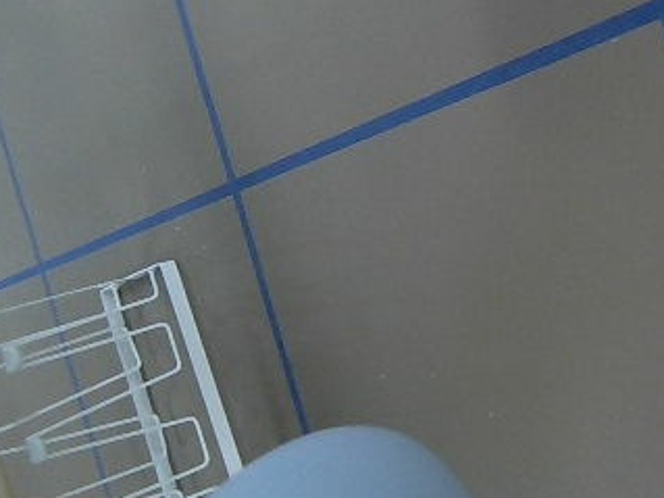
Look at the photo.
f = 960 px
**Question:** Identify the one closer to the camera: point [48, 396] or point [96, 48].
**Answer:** Point [96, 48]

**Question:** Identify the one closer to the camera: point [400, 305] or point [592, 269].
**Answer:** Point [592, 269]

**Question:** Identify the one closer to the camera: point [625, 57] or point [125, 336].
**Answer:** Point [625, 57]

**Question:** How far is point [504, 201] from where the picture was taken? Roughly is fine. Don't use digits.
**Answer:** Five hundred forty-four millimetres

